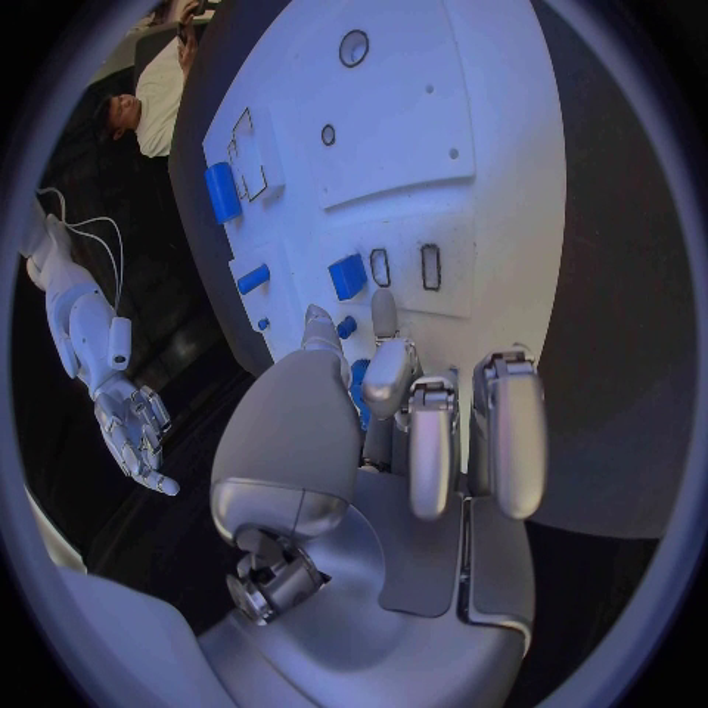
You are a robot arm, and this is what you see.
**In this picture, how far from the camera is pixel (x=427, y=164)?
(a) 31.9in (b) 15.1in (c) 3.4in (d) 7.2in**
c

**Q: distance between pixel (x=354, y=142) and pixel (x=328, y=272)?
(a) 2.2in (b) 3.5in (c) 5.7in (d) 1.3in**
b

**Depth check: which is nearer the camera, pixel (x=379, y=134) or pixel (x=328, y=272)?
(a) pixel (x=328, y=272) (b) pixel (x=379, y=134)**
b

